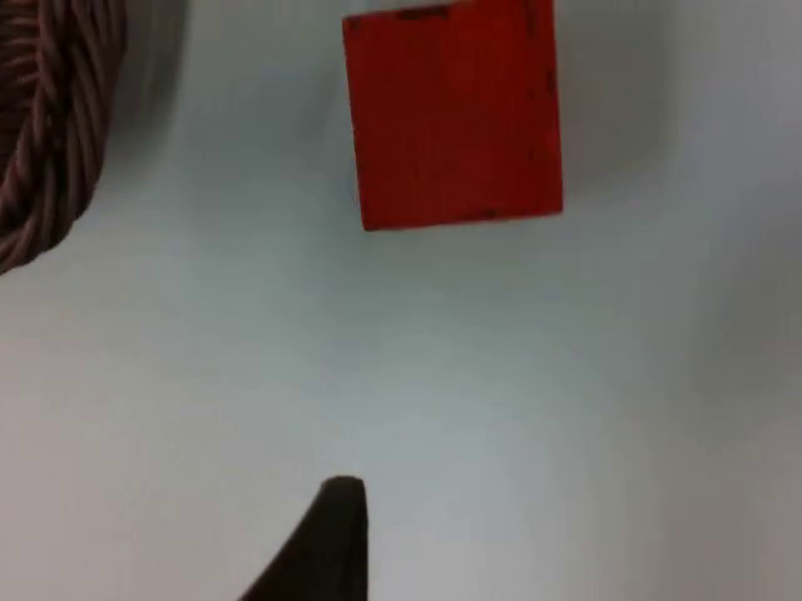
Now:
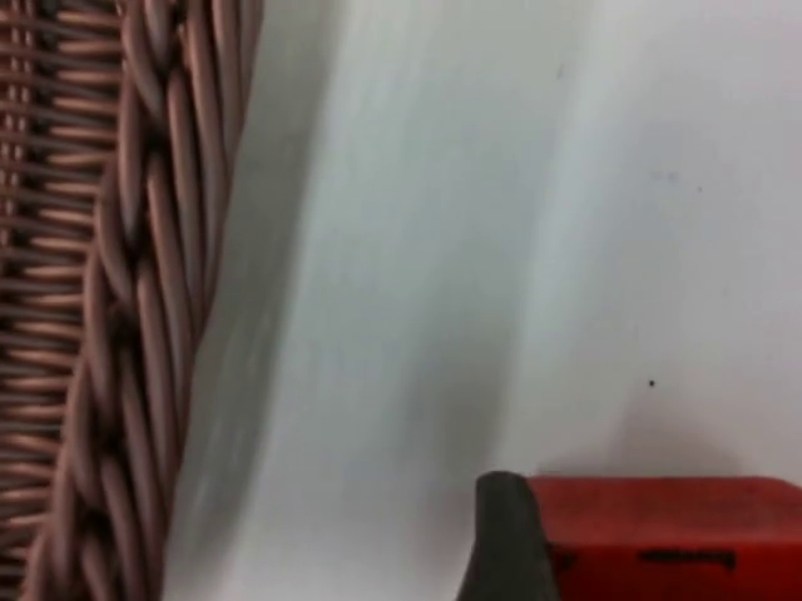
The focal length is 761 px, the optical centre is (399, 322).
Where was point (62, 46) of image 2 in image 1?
out of view
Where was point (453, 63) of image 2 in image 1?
out of view
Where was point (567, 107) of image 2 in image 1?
out of view
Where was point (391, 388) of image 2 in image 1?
out of view
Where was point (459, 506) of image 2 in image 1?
[334, 65]
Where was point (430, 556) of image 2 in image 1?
[316, 101]
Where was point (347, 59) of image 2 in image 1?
out of view
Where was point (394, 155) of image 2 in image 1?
out of view
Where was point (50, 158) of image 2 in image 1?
out of view
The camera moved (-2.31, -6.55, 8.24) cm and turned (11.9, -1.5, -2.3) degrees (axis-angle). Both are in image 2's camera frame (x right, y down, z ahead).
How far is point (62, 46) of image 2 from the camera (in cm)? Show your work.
Match in image 1: out of view, so can't triangulate
Depth ≈ 15.6 cm
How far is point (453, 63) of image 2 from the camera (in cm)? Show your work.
Match in image 1: out of view, so can't triangulate
Depth ≈ 15.9 cm
